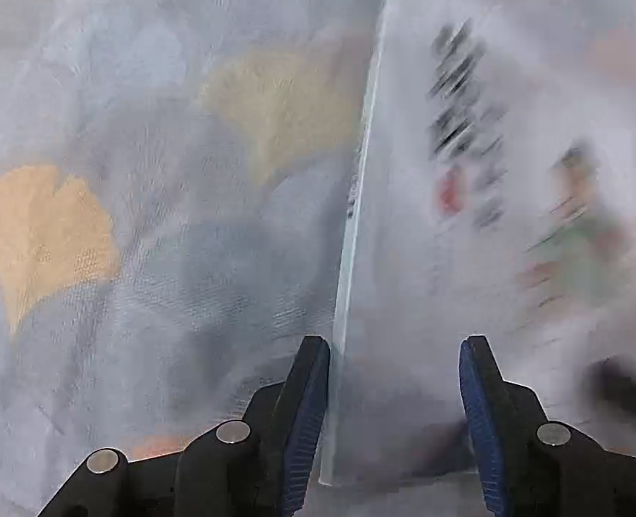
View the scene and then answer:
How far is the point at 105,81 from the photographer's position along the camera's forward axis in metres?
0.132

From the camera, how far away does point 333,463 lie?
13.1cm

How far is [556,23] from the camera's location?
8.53 inches

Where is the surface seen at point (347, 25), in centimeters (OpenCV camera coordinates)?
(0.9, -9.5, 16.5)

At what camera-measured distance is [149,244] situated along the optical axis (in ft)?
0.422

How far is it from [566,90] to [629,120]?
6.2 cm

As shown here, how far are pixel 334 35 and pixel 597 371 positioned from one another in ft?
0.618

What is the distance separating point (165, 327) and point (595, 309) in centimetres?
18.1

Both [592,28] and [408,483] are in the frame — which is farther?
[592,28]

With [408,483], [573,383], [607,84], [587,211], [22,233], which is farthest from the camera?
[607,84]

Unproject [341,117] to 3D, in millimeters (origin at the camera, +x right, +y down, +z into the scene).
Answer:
(8, -51, 156)

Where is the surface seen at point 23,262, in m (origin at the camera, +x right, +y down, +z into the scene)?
(-0.091, 0.003, 0.115)

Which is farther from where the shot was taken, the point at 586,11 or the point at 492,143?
the point at 586,11

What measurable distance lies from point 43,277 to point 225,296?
0.058 metres

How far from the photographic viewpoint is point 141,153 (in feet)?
0.434

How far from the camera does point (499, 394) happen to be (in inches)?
3.52

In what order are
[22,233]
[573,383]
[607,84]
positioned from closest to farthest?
[22,233] < [573,383] < [607,84]

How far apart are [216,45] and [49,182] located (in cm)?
7.5

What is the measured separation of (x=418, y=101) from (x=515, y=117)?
5.4 centimetres

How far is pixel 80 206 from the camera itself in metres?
0.123

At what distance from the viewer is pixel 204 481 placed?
0.219ft

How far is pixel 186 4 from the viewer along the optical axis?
145 mm

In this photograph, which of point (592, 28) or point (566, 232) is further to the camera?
point (592, 28)
